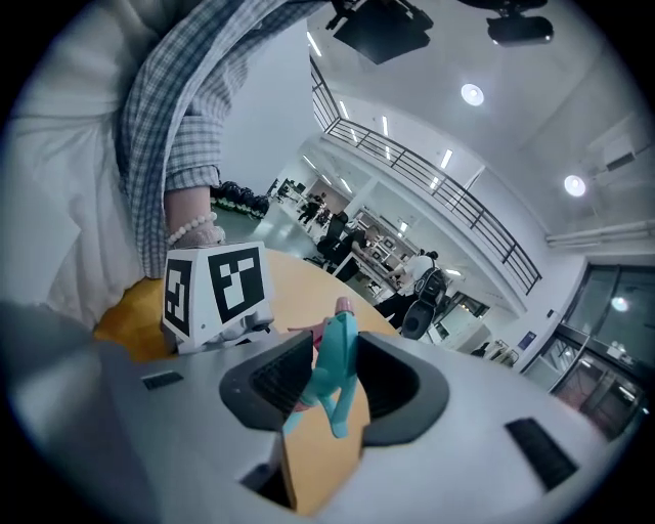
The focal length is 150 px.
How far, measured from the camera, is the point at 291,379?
0.246 feet

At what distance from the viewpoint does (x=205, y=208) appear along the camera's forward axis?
13.9cm

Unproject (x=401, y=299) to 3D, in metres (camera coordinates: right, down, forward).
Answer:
(0.901, 0.528, 1.830)

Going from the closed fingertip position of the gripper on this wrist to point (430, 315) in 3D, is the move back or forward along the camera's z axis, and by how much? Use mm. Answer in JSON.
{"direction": "forward", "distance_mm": 1431}

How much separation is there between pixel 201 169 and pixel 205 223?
58 millimetres

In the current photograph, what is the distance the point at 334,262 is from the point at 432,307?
165.0 cm

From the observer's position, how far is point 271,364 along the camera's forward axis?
0.202 ft

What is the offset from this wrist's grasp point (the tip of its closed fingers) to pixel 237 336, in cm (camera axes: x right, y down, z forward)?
(-7.8, 1.8, 1.3)

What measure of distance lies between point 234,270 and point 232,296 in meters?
0.019

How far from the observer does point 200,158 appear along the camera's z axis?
11.0 cm

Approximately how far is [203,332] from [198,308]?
0.016 meters

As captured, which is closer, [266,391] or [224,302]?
[266,391]

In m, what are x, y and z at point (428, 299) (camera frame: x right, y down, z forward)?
(1.117, 0.475, 1.569)

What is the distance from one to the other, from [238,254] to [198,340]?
6.7 centimetres

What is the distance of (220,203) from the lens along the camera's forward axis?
200.3 centimetres

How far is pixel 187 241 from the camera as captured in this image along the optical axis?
128 millimetres

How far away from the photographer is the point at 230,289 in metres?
0.100

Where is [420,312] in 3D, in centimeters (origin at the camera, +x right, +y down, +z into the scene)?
(102.5, 62.9, 157.6)

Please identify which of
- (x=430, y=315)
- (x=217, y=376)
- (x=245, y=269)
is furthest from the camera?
(x=430, y=315)

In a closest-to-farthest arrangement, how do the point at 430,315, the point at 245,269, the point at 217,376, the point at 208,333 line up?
1. the point at 217,376
2. the point at 208,333
3. the point at 245,269
4. the point at 430,315

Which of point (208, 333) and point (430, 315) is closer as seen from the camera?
point (208, 333)

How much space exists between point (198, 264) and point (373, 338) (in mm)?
117

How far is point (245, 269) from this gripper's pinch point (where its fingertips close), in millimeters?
76

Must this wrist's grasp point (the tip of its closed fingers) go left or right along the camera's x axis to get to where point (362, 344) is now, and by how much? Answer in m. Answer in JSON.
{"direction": "right", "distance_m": 0.028}

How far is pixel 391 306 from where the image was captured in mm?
1904

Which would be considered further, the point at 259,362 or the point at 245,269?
the point at 245,269

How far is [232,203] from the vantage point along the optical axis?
2186 mm
